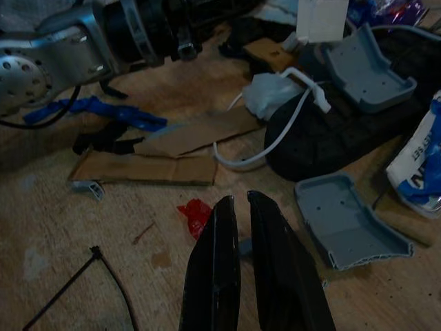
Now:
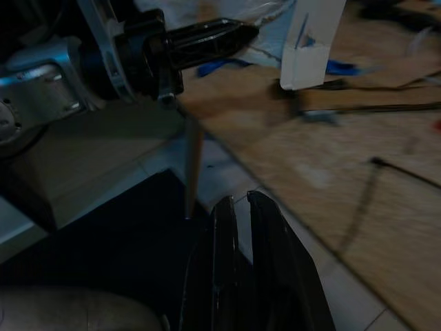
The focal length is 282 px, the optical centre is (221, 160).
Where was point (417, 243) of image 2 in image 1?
out of view
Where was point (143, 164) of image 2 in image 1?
hidden
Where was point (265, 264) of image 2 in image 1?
on the gripper
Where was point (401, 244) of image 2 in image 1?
out of view
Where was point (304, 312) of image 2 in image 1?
on the gripper
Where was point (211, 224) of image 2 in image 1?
on the gripper
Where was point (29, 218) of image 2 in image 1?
out of view
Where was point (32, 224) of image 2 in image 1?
out of view
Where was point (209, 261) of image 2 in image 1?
on the gripper
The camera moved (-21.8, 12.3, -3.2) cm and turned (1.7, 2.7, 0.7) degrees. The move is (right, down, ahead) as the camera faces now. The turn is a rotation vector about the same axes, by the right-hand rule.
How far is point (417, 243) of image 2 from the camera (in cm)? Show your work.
Same point in image 1: out of view, so can't triangulate
Depth by eye ≈ 21.5 cm
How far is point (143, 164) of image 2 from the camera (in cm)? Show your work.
Same point in image 1: hidden, so can't triangulate
Depth by eye ≈ 102.8 cm
